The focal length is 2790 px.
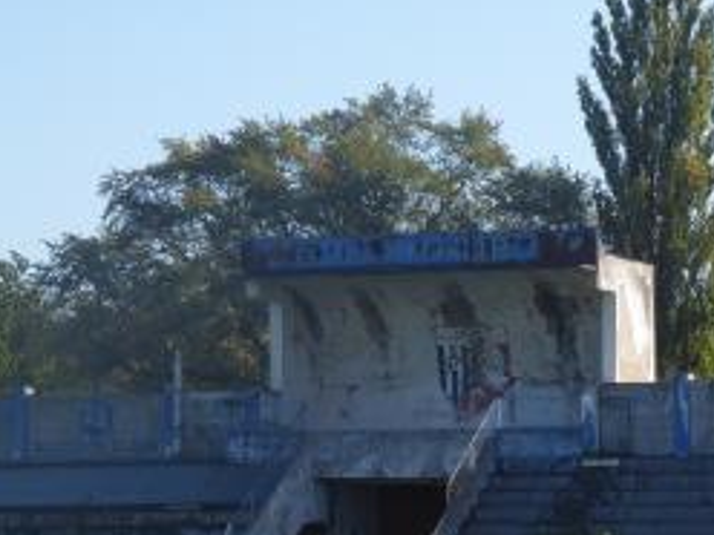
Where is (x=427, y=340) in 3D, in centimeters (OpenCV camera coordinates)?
(181, 189, 7166)

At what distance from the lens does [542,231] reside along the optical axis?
68999mm

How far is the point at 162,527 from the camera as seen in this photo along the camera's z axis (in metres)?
64.6

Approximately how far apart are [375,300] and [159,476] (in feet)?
24.3

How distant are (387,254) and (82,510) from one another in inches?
413

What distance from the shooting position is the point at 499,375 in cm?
7053

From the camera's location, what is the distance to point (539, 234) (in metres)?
68.9

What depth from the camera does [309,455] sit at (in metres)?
66.5

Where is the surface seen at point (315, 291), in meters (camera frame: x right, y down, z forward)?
(-1.08, 0.64, 72.33)

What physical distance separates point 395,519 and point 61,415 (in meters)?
9.29

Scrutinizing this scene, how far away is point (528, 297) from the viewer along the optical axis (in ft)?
230

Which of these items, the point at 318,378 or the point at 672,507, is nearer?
the point at 672,507

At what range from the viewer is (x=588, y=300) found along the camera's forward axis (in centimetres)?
6984

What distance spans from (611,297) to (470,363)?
4.09m

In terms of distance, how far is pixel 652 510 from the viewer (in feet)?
202

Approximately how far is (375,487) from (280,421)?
3473mm

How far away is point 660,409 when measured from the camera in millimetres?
65312

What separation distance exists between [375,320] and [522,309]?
4.09 meters

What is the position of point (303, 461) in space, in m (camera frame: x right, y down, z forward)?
(-1.27, 4.62, 66.26)
